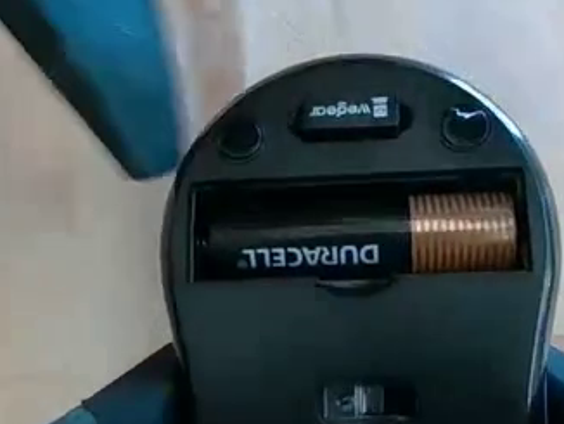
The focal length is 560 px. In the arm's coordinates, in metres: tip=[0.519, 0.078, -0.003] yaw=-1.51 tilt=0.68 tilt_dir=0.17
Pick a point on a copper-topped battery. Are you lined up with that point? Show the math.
Copper-topped battery: at (462, 222)
Spot straight below the gripper: (369, 363)
Gap right in the image: about 0.014 m
Gap up in the image: about 0.017 m
Image right, in the arm's axes = (cos(yaw), sin(yaw)) = (cos(-1.51), sin(-1.51)) = (0.061, -0.998)
Image up, in the arm's axes = (-sin(yaw), cos(yaw)) = (0.998, 0.061)
Move = gap right * image right + gap up * image up = 0.014 * (0.061, -0.998) + 0.017 * (0.998, 0.061) = (0.018, -0.013) m
Target = tip + move = (0.519, 0.078) + (0.018, -0.013) = (0.537, 0.065) m
Distance to move = sqrt(0.018^2 + (-0.013)^2) = 0.022 m
Lined up (within 0.02 m)? 0.022 >= 0.02, so no
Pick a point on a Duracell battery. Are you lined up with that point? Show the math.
Duracell battery: at (336, 234)
Spot straight below the gripper: (369, 363)
Gap right in the image: about -0.005 m
Gap up in the image: about 0.016 m
Image right, in the arm's axes = (cos(yaw), sin(yaw)) = (cos(-1.51), sin(-1.51)) = (0.061, -0.998)
Image up, in the arm's axes = (-sin(yaw), cos(yaw)) = (0.998, 0.061)
Move = gap right * image right + gap up * image up = -0.005 * (0.061, -0.998) + 0.016 * (0.998, 0.061) = (0.016, 0.006) m
Target = tip + move = (0.519, 0.078) + (0.016, 0.006) = (0.535, 0.084) m
Distance to move = sqrt(0.016^2 + 0.006^2) = 0.017 m
Lined up (within 0.02 m)? 0.017 < 0.02, so yes
